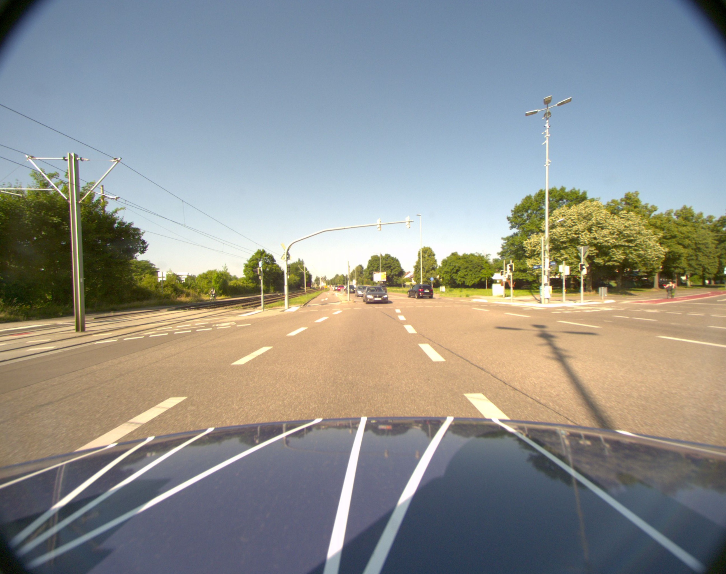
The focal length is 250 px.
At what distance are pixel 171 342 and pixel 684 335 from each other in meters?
16.3

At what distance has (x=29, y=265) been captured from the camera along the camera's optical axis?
678 inches

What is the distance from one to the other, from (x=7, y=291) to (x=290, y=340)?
21.8 meters

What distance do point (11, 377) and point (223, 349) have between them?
3968 millimetres

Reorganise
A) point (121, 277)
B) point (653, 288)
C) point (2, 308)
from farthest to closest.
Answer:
point (653, 288), point (121, 277), point (2, 308)

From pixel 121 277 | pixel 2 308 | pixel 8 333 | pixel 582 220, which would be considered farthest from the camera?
pixel 582 220

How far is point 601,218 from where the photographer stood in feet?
93.6

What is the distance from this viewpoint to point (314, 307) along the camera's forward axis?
20.2m

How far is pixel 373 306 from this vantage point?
18.4 metres

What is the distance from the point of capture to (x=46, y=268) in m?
18.1

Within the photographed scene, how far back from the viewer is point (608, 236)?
2750 cm

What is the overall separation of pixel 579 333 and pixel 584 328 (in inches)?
55.0

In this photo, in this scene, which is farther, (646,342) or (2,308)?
(2,308)

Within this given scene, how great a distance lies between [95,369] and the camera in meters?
5.75

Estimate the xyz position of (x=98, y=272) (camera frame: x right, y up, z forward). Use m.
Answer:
(-22.41, 1.48, 21.46)

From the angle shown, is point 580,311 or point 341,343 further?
point 580,311

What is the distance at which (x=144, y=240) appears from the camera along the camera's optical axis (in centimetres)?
2399

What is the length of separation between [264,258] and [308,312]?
5498 cm

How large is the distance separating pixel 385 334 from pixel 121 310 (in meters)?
26.0

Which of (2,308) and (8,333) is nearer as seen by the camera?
(8,333)

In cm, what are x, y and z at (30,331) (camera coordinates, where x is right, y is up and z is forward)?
(-1517, -190, 1159)

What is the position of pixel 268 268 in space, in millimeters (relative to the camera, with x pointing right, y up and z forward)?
(-26033, 5655, 69437)

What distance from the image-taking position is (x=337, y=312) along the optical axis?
15.1m
